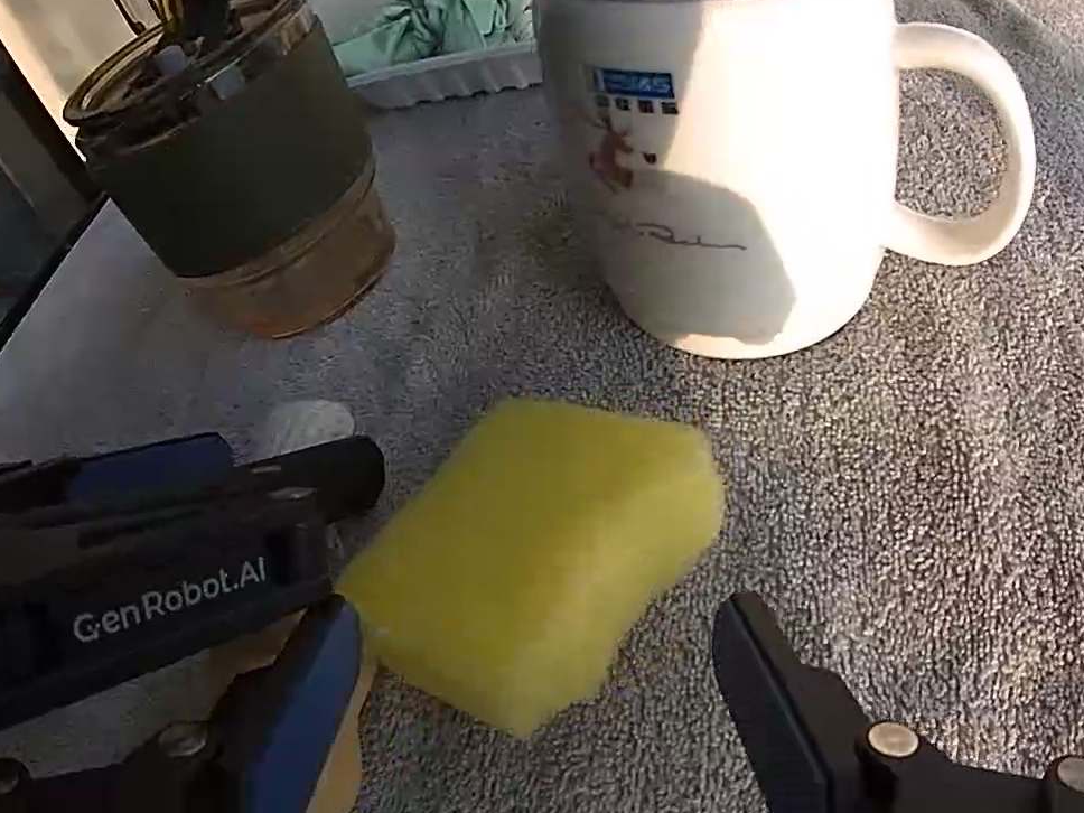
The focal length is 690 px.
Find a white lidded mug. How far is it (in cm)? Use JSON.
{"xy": [723, 123], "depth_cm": 12.1}
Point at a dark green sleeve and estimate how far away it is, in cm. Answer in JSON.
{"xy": [231, 157], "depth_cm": 17.1}
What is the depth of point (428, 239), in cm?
24.8
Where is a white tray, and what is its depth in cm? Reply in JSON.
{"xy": [444, 78], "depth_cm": 29.6}
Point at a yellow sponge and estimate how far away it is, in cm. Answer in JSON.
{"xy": [544, 560], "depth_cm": 12.4}
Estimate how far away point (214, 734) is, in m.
0.076
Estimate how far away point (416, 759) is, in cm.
14.0
